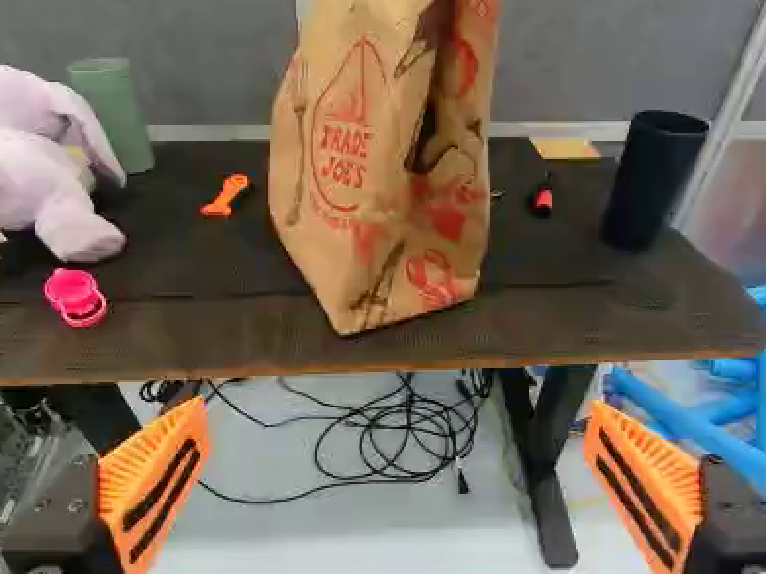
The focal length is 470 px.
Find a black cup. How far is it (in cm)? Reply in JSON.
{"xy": [655, 179], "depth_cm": 58.1}
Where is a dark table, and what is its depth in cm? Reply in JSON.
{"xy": [212, 300], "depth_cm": 56.7}
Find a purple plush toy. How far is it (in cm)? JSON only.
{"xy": [16, 179], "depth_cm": 54.4}
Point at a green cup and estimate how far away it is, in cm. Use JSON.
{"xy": [112, 110], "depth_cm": 73.2}
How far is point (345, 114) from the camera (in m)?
0.537
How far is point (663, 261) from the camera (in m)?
0.643
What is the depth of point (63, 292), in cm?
53.0
